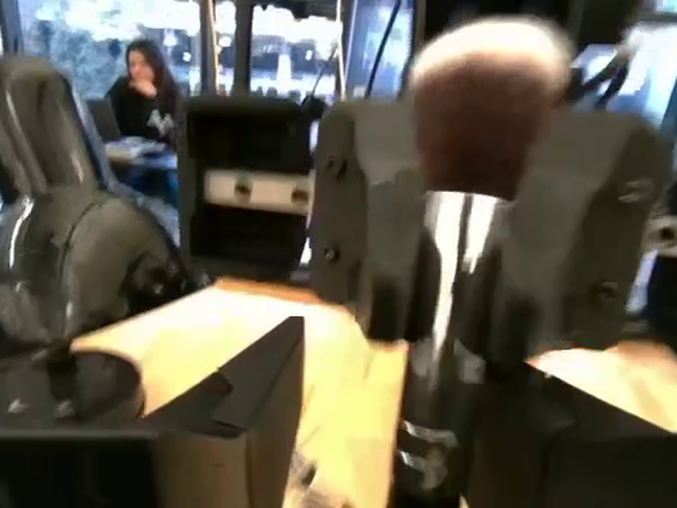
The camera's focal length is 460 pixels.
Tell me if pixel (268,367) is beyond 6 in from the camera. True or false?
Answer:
False.
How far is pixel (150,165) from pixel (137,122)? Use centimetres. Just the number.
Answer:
48.6
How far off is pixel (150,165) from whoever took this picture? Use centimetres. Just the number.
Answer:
200.1
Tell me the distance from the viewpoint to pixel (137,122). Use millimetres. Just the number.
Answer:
2331
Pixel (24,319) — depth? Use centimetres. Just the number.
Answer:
21.8
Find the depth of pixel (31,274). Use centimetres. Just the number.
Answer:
22.5
